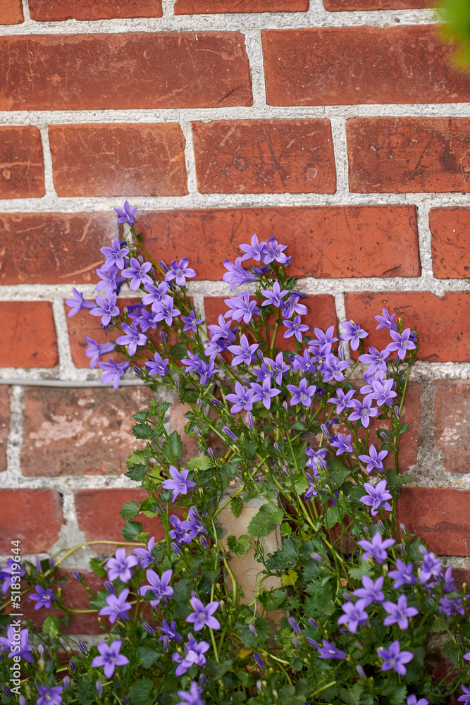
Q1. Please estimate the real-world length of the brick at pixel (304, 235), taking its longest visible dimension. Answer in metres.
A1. 0.220

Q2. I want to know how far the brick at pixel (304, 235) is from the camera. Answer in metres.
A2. 0.507

